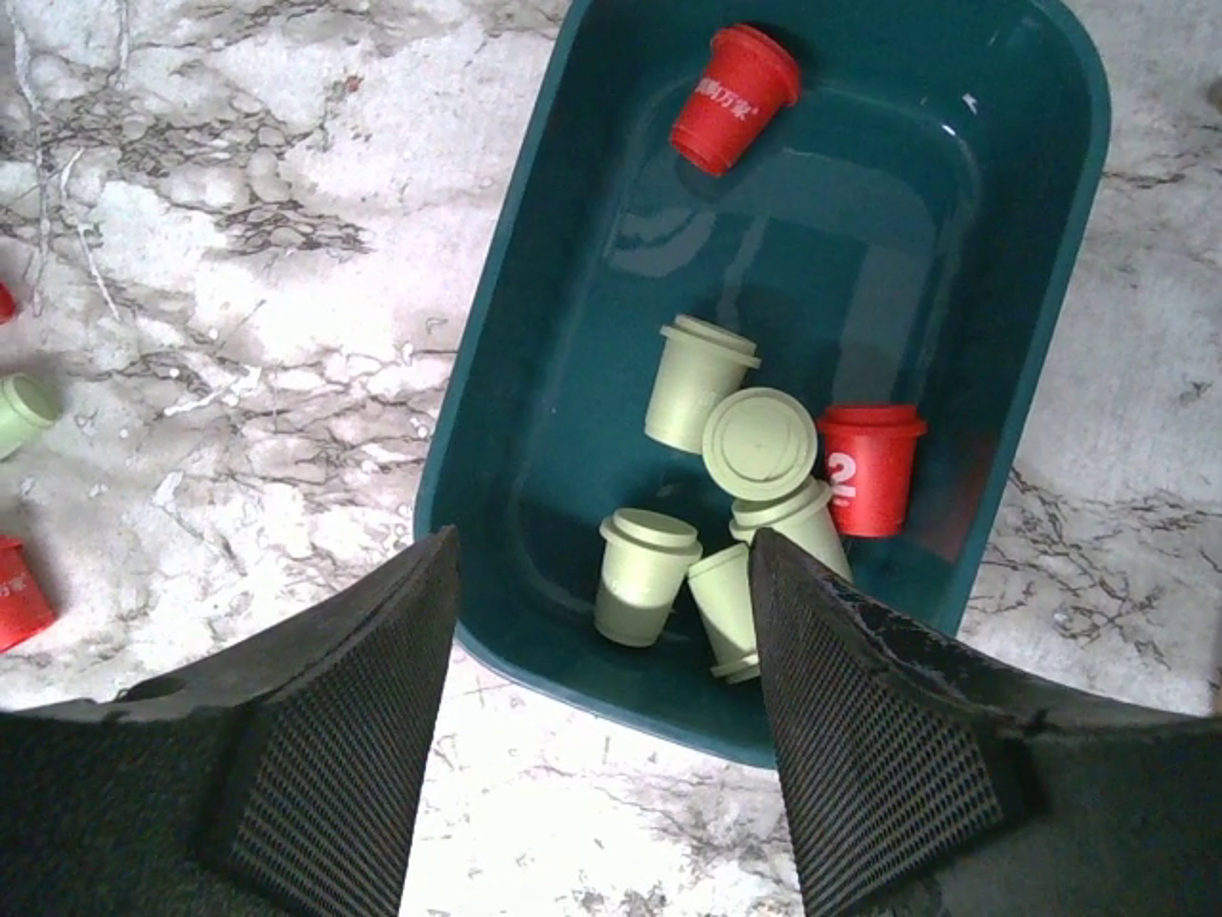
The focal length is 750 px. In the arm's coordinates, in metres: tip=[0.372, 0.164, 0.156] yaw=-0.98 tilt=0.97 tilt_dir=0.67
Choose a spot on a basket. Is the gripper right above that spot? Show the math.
Basket: pixel (499, 383)
Spot straight below the gripper: (637, 541)
Offset right in the image ≈ -0.046 m
Offset up in the image ≈ 0.054 m
Image right, in the arm's axes = (cos(yaw), sin(yaw)) = (cos(-0.98), sin(-0.98)) = (0.557, -0.830)
Image up, in the arm's axes = (-sin(yaw), cos(yaw)) = (0.830, 0.557)
Move = offset right × image right + offset up × image up = -0.046 × (0.557, -0.830) + 0.054 × (0.830, 0.557) = (0.019, 0.068) m
Target = tip + move = (0.372, 0.164) + (0.019, 0.068) = (0.391, 0.232) m
Length of the move = √(0.019² + 0.068²) = 0.071 m
Lined up (within 0.02 m)? 0.071 ≥ 0.02, so no
